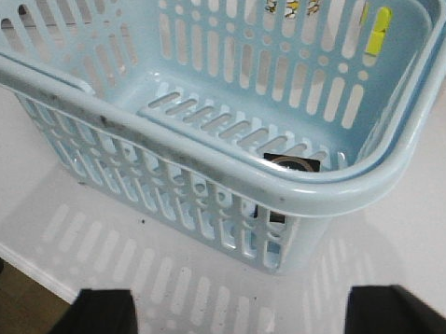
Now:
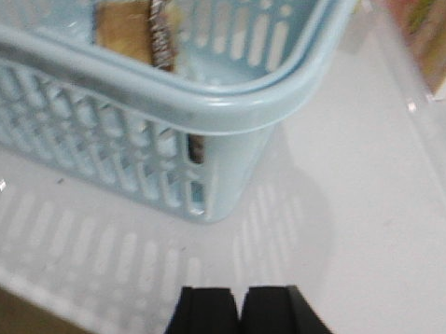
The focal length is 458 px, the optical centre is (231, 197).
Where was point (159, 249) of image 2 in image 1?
[230, 295]
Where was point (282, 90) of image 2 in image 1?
[371, 179]
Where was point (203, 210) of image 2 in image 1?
[278, 264]
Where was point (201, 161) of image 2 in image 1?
[280, 224]
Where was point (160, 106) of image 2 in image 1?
[254, 189]
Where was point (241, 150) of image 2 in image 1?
[321, 219]
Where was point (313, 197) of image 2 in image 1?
[385, 253]
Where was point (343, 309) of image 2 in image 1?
out of view
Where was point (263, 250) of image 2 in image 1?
[332, 305]
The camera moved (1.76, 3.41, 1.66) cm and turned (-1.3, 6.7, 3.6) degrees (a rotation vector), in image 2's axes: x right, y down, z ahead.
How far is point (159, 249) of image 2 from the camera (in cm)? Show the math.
Same point in image 1: (230, 295)
Lens distortion: small
Corrected for the turn = (230, 295) rotated by (1.3, -6.7, -3.6) degrees = (182, 286)
Parallax in y = 286 - 249 = 37 px
Pixels from centre = 286 - 197 = 89 px
Depth = (focal length · move down - pixels from centre · move ahead) / parallax = (458 · 3.41 - 89 · 1.66) / 37 = (1561.78 - 147.74) / 37 = 1414.04 / 37 = 38.2 cm
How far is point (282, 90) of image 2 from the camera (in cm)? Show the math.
Same point in image 1: (371, 179)
Lens distortion: small
Corrected for the turn = (371, 179) rotated by (1.3, -6.7, -3.6) degrees = (313, 162)
Parallax in y = 162 - 90 = 72 px
Pixels from centre = 162 - 197 = -35 px
Depth = (focal length · move down - pixels from centre · move ahead) / parallax = (458 · 3.41 - (-35) · 1.66) / 72 = (1561.78 - (-58.1)) / 72 = 1619.88 / 72 = 22.5 cm
